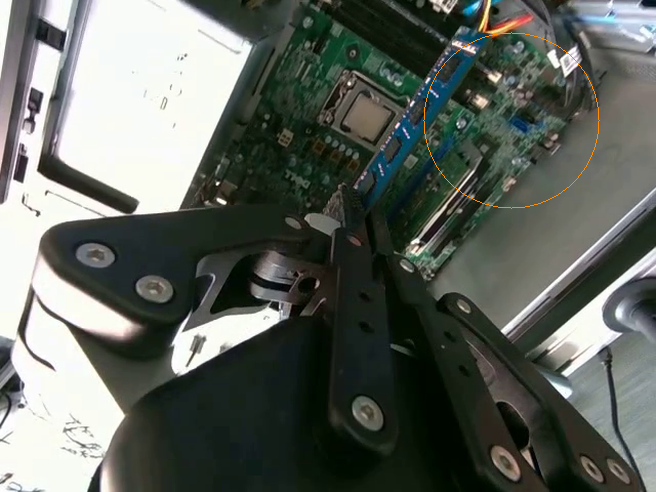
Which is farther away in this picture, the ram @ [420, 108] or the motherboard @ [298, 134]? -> the motherboard
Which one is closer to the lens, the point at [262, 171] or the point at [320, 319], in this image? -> the point at [320, 319]
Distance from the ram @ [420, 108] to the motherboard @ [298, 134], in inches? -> 8.9 inches
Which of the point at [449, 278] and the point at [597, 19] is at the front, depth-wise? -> the point at [597, 19]
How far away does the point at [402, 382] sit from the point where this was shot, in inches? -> 3.4 inches
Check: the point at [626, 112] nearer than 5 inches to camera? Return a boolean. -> false
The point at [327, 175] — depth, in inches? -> 15.2 inches
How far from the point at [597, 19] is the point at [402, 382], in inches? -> 11.0 inches
